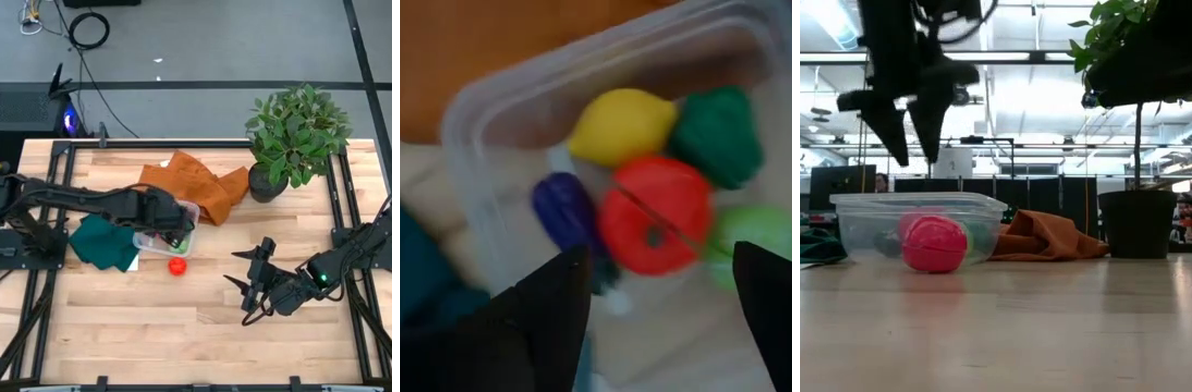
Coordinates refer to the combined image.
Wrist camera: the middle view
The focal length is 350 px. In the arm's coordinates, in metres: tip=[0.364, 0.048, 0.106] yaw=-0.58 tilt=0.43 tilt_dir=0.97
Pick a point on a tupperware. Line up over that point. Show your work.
Tupperware: pixel (477, 109)
Spot straight below the gripper: (652, 250)
Gap right in the picture ≈ -0.082 m
Gap up in the picture ≈ 0.065 m
Picture right, in the arm's axes = (cos(yaw), sin(yaw)) = (cos(-0.58), sin(-0.58)) = (0.836, -0.548)
Picture up, in the arm's axes = (-sin(yaw), cos(yaw)) = (0.548, 0.836)
Move = gap right × picture right + gap up × picture up = -0.082 × (0.836, -0.548) + 0.065 × (0.548, 0.836) = (-0.033, 0.099) m
Goal = tip + move = (0.364, 0.048) + (-0.033, 0.099) = (0.331, 0.147) m
Length of the move = √((-0.033)² + 0.099²) = 0.104 m
Lined up to begin with (within 0.02 m)? 0.104 ≥ 0.02, so no
